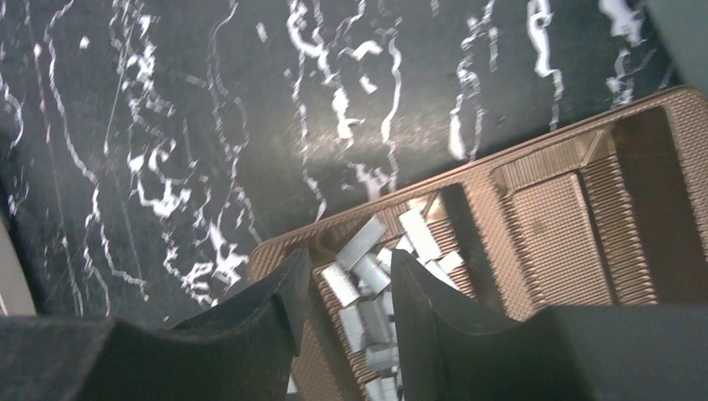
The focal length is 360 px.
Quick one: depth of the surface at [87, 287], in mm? That's 223mm.
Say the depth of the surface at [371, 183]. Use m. Roughly 0.224m.
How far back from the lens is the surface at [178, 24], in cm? I'd say 20.9cm.
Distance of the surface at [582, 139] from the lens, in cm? 22.4cm, roughly.
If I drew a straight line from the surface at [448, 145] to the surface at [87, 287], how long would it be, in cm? approx 24.1cm
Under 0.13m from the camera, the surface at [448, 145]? no
